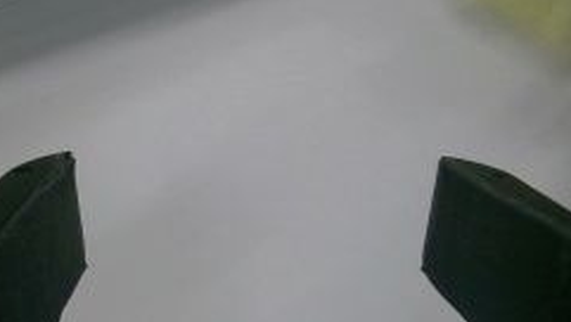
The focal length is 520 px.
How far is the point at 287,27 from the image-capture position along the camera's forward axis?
11.83 inches

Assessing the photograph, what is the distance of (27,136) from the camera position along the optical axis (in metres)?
0.202

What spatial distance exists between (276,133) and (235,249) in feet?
0.221

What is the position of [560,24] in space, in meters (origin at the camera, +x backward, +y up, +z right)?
(-0.405, 0.097, 0.196)

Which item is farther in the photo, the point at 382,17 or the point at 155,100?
the point at 382,17

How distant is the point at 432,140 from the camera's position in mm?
289

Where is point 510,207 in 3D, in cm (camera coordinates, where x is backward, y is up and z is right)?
(-8.9, -0.8, 3.7)

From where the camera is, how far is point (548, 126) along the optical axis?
33.2 centimetres

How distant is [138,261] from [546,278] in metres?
0.147

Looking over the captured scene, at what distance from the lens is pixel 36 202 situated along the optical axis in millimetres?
82

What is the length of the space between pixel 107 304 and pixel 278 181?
0.095m

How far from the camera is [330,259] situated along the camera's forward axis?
224 mm

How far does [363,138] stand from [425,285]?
0.080 metres

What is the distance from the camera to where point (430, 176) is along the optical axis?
0.900ft

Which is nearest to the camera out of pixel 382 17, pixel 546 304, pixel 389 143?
pixel 546 304

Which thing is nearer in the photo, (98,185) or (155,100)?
(98,185)

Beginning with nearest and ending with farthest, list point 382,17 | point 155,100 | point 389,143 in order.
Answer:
point 155,100
point 389,143
point 382,17

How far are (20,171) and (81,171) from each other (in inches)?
4.57

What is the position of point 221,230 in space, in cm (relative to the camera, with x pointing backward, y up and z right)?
(-21.2, -2.9, -2.7)

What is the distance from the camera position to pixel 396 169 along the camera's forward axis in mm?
269

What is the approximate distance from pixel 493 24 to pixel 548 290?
12.94 inches

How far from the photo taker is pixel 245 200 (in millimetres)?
225
